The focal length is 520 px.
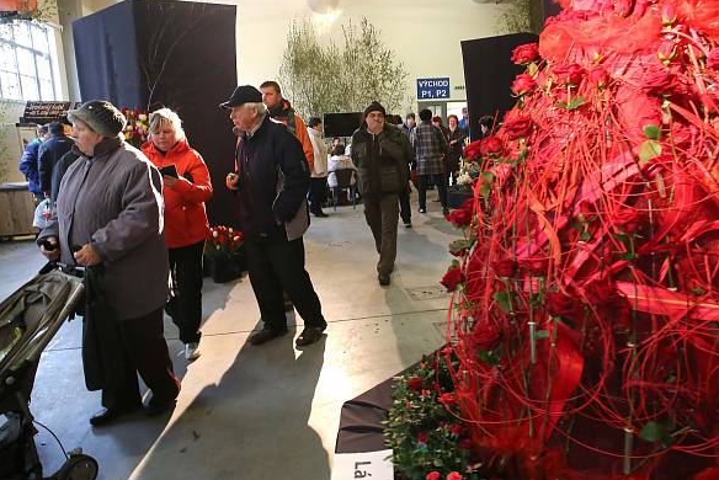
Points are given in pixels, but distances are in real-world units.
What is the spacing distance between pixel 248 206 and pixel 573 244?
220 centimetres

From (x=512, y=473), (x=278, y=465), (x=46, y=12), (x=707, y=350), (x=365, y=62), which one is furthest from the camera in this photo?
(x=365, y=62)

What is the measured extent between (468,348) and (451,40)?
1250 centimetres

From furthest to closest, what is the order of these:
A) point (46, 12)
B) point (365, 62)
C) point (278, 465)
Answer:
point (365, 62), point (46, 12), point (278, 465)

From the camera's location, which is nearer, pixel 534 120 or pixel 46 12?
pixel 534 120

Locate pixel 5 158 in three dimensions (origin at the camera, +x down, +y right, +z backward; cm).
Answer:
(-126, -542, -797)

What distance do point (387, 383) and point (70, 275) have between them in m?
1.41

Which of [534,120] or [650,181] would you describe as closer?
[650,181]

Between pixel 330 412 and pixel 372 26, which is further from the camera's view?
pixel 372 26

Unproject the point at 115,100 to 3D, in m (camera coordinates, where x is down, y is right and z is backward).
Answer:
(-1.28, -2.23, -4.70)

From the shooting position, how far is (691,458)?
1304 millimetres

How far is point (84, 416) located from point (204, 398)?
1.90ft

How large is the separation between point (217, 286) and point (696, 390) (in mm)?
4065

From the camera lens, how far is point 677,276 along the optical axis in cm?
122

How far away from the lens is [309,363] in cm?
309

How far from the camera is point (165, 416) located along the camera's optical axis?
262 cm

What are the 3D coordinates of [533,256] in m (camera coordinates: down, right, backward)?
(0.04, 0.46, -1.39)

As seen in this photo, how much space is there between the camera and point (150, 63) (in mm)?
4535

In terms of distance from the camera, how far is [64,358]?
3381 mm

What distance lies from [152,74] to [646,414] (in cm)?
455

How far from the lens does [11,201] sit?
7334mm

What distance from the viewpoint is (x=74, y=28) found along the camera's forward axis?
485 centimetres

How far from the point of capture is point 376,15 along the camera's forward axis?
12225mm
